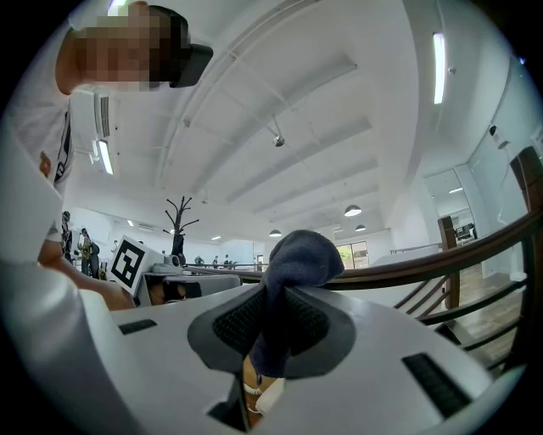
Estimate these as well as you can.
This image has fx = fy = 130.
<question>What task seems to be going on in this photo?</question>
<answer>A gripper seems to be picking up or moving a piece of cloth.</answer>
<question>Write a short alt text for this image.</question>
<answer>Fisheye view from a gripper in a bright white indoor space with a dark railing and ceiling lights.</answer>
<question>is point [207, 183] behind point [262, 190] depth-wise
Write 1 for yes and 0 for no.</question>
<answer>0</answer>
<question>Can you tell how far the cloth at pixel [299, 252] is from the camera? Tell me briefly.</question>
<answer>The cloth at pixel [299, 252] sits about 0.11 meters away.</answer>
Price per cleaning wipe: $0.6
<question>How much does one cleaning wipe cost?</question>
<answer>One cleaning wipe costs $0.6.</answer>
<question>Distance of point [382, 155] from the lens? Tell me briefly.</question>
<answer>It's roughly 3.33 meters from the lens.</answer>
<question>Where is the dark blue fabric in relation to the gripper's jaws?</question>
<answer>The dark blue fabric is between the gripper's two jaws.</answer>
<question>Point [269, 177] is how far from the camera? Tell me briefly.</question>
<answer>Approximately 4.61 meters.</answer>
